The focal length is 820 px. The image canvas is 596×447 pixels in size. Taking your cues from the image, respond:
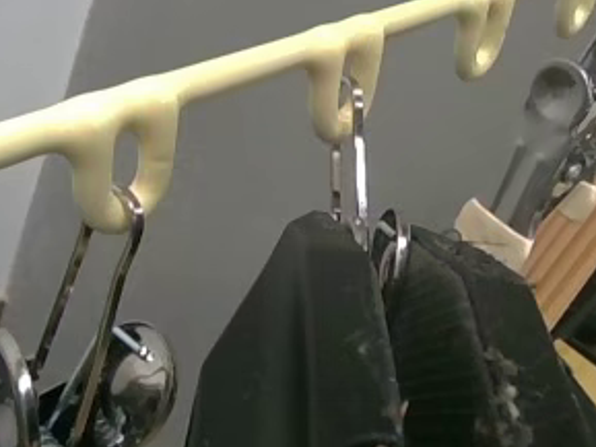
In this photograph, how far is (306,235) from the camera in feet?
0.283

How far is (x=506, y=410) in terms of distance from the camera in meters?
0.067

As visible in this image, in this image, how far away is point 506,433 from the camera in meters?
0.065

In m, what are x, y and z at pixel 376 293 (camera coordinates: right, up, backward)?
(0.007, -0.007, -0.076)

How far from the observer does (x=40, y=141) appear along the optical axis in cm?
8.9

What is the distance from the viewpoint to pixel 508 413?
67 mm

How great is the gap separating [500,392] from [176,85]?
0.054m

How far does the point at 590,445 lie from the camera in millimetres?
65

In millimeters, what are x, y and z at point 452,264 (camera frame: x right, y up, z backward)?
(16, -4, -84)

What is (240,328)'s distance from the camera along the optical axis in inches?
3.00

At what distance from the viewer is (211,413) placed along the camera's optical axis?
6.9cm

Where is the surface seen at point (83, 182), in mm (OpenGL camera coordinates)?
(-24, 5, -93)

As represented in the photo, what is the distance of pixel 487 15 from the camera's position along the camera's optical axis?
0.454 feet
